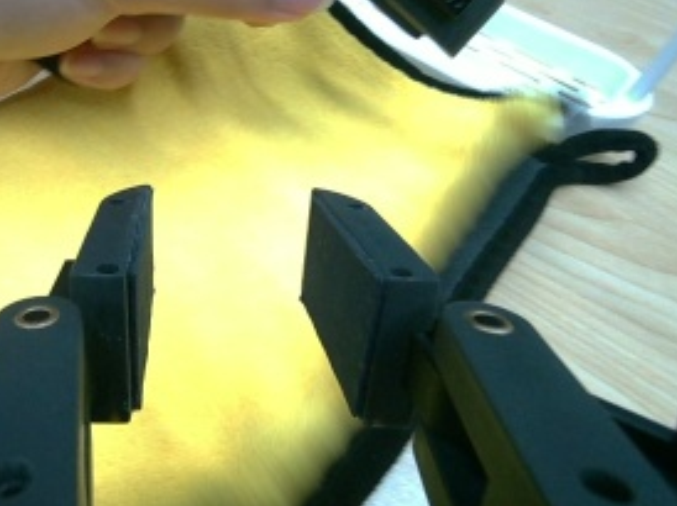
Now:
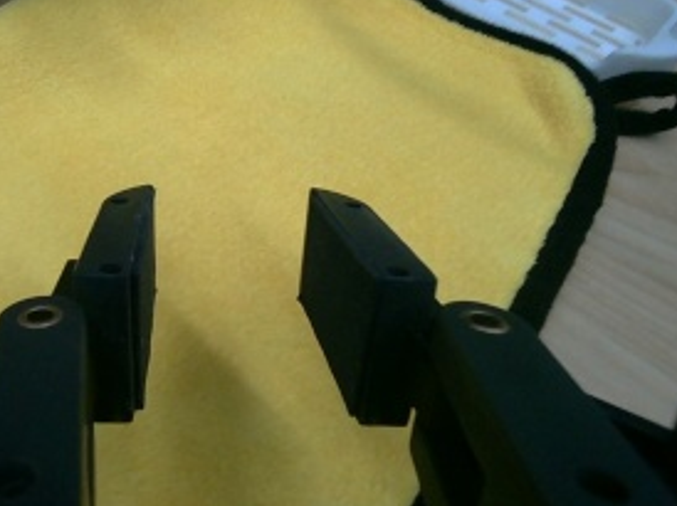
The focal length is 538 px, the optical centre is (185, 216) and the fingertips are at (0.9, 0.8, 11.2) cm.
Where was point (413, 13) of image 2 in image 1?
[398, 80]
